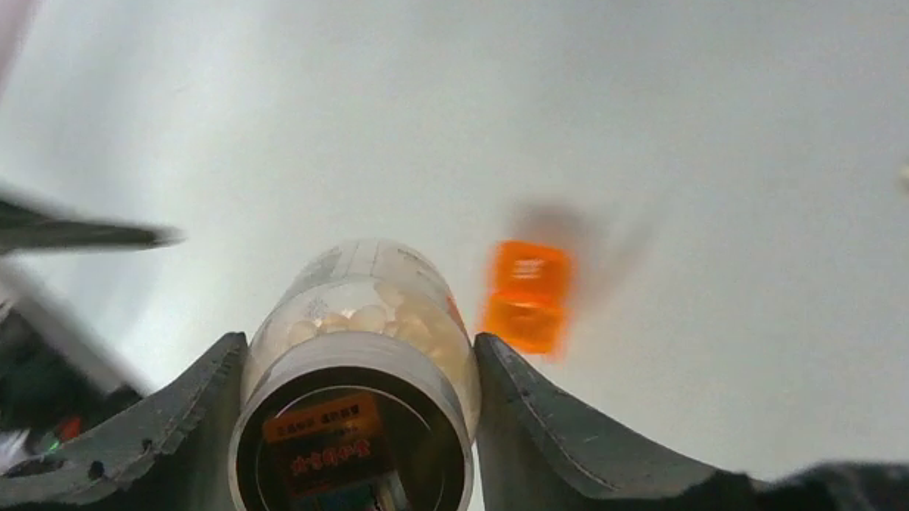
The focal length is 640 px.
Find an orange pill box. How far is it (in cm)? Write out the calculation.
Position in the image: (534, 268)
Edge pixels: (490, 291), (567, 304)
Span in the image = √((567 - 490)² + (304 - 291)²) = 78 px
Real span ≈ 4.2 cm
Distance = focal length × real span / span in the image = 640 × 4.2 / 78 = 34.5 cm
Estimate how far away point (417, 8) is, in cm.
42.3
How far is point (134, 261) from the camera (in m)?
0.523
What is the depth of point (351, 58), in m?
0.444
